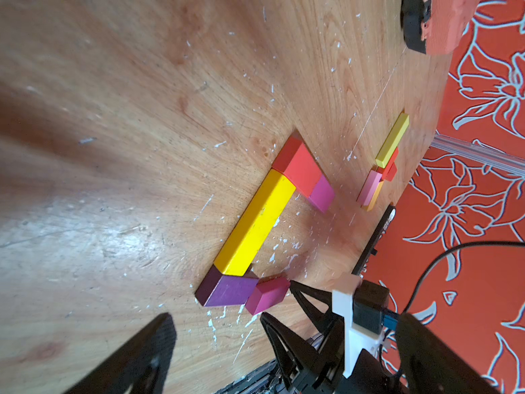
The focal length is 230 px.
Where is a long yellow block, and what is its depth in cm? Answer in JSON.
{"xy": [245, 241], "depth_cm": 18.5}
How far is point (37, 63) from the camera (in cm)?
7.7
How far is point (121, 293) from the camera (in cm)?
13.6
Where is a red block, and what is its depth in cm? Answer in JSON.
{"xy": [294, 163], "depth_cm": 19.1}
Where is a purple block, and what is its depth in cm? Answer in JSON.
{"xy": [223, 290], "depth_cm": 19.0}
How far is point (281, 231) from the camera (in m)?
0.25
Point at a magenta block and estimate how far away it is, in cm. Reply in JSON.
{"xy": [270, 291], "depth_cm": 26.1}
